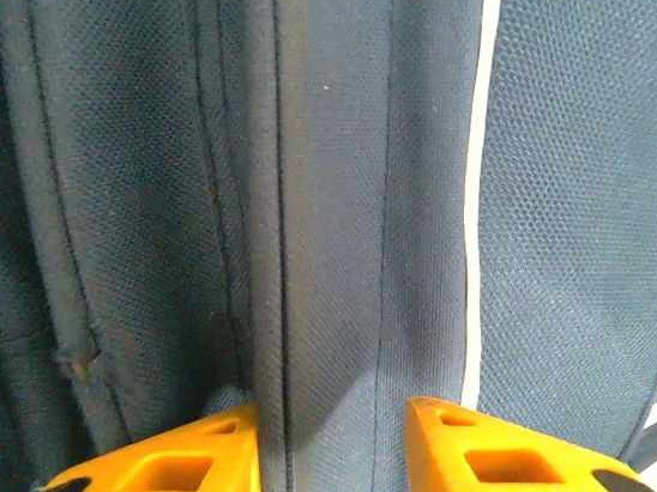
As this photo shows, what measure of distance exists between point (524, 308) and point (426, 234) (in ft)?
0.141

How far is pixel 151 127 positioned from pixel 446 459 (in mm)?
73

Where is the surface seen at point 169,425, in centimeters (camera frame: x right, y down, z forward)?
(-3.3, 3.7, 9.6)

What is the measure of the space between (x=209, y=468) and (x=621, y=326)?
0.134 metres

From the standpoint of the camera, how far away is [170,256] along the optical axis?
9.1 cm

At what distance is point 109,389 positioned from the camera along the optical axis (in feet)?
0.295

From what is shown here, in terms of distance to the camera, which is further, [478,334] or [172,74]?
[478,334]

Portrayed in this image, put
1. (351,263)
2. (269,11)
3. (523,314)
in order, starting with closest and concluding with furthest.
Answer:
(269,11) < (351,263) < (523,314)

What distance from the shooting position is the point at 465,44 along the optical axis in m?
0.096

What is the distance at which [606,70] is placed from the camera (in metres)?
0.115

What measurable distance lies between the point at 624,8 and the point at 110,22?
0.112 metres

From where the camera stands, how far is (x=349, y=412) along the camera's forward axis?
97mm

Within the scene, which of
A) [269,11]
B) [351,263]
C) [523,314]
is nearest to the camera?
[269,11]

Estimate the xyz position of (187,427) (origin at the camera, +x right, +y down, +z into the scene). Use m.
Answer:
(-0.024, 0.031, 0.079)

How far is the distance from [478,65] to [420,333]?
0.061 meters

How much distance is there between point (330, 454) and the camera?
0.094 meters

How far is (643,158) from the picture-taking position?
0.421ft

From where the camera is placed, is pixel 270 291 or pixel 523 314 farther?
pixel 523 314

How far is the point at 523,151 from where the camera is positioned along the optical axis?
11.2cm

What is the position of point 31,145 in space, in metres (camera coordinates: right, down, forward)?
(-0.048, -0.016, 0.076)

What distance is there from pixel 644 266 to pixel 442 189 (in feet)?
0.277

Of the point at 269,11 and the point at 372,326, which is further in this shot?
the point at 372,326

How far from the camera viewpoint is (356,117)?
84mm
